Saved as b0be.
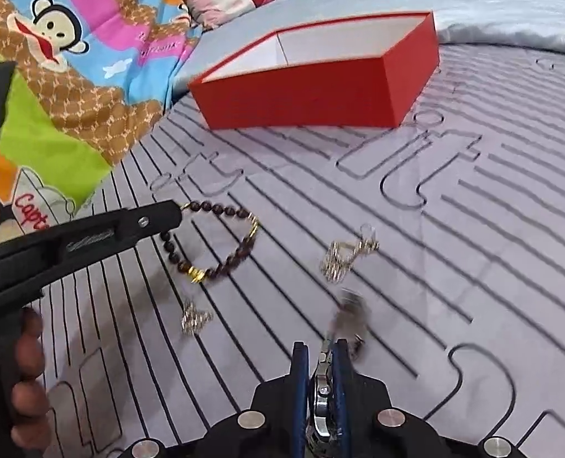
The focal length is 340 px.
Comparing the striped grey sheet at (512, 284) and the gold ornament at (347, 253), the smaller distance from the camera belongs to the striped grey sheet.
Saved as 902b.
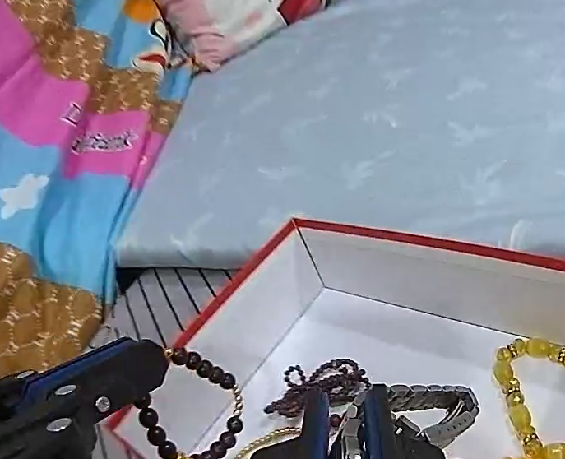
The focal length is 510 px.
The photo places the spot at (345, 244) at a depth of 13 inches.
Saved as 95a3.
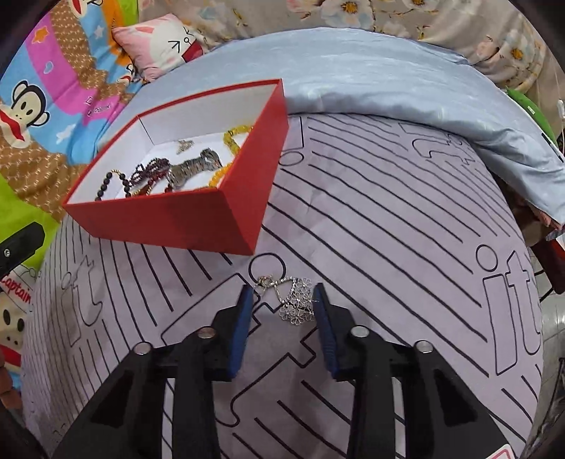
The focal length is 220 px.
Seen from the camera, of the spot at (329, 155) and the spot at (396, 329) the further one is the spot at (329, 155).
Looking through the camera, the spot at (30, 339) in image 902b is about 18 inches away.
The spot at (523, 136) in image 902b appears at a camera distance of 15 inches.
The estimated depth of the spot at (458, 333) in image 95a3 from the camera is 4 inches.
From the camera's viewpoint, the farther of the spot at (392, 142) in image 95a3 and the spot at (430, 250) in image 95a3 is the spot at (392, 142) in image 95a3.
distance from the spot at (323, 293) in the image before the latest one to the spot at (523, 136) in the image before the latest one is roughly 8 inches
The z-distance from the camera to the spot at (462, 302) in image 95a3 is 4 inches.
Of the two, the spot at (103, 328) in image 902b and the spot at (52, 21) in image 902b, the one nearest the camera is the spot at (103, 328) in image 902b.
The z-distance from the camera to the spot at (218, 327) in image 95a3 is 3 inches.
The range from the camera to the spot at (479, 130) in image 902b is 16 inches.
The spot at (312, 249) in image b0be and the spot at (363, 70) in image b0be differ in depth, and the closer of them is the spot at (312, 249) in image b0be.
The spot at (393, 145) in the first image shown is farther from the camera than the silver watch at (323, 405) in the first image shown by 6 inches.
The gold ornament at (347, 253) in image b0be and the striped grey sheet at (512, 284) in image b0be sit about 4 inches from each other.
